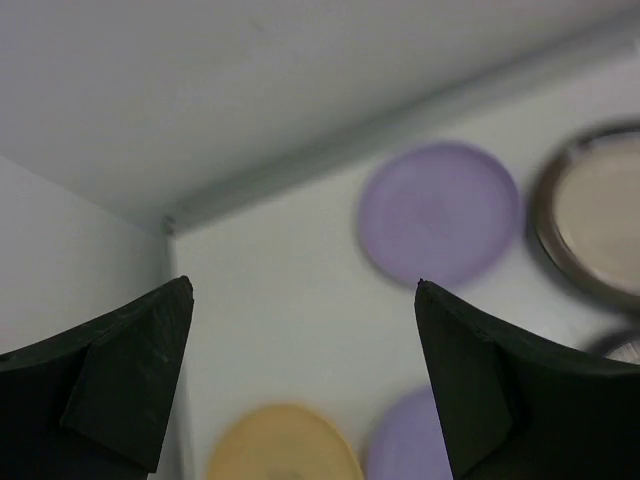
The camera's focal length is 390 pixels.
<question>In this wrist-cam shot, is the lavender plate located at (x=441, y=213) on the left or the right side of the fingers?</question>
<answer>Right</answer>
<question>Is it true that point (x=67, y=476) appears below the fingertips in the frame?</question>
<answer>Yes</answer>
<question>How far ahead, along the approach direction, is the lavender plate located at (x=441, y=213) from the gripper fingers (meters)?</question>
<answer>0.264 m</answer>
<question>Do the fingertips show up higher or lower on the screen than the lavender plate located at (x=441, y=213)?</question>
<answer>Lower</answer>
